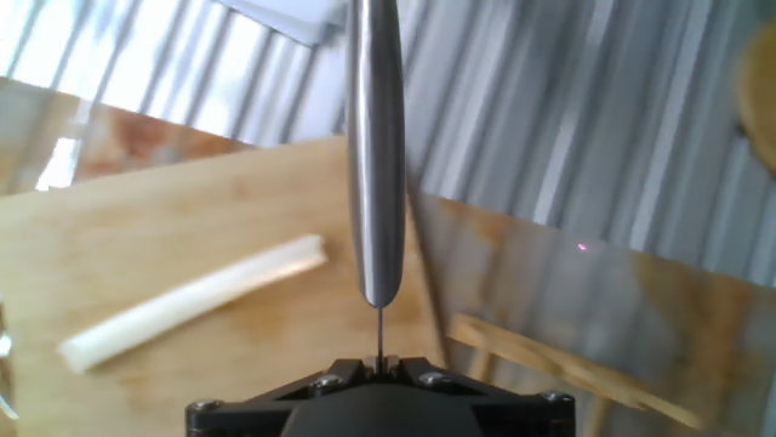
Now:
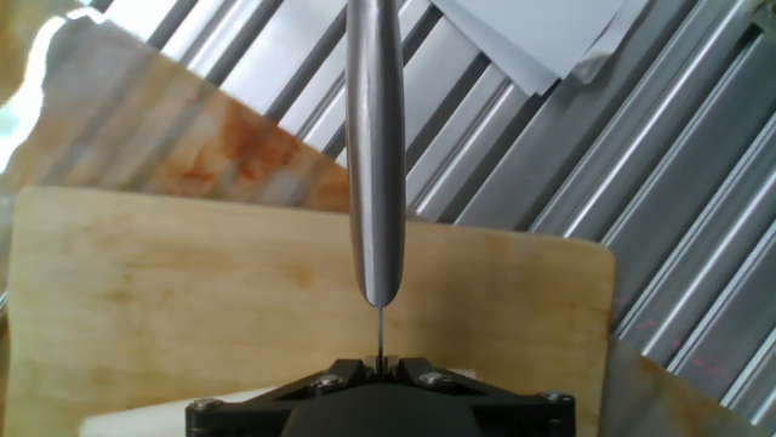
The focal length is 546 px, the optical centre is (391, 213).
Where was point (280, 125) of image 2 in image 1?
[149, 115]
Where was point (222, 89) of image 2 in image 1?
[104, 102]
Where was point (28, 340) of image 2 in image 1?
[15, 303]
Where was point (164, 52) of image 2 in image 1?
[60, 92]
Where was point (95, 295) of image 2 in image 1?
[51, 259]
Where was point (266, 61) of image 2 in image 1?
[129, 76]
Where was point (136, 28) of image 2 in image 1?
[38, 82]
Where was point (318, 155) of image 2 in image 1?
[179, 127]
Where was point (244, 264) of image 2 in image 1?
[145, 208]
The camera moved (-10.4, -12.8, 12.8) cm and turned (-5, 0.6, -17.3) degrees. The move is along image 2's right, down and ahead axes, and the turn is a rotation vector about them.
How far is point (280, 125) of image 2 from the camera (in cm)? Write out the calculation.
Match in image 1: (149, 115)
Lens distortion: small
With the camera's turn undone = (149, 115) rotated by (5, -0.6, 17.3) degrees = (185, -6)
Shift in y = -6 − 125 = -131 px
Pixels from centre = -6 − 213 = -219 px
Depth = (focal length × move down − pixels from centre × move ahead) / shift = (546 × (-12.8) − (-219) × 12.8) / (-131) = (-6988.8 − (-2803.2)) / (-131) = -4185.6 / (-131) = 32.0 cm
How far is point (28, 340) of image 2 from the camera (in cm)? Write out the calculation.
Match in image 1: (15, 303)
Lens distortion: small
With the camera's turn undone = (15, 303) rotated by (5, -0.6, 17.3) degrees = (4, 139)
Shift in y = 139 − 340 = -201 px
Pixels from centre = 139 − 213 = -74 px
Depth = (focal length × move down − pixels from centre × move ahead) / shift = (546 × (-12.8) − (-74) × 12.8) / (-201) = (-6988.8 − (-947.2)) / (-201) = -6041.6 / (-201) = 30.1 cm
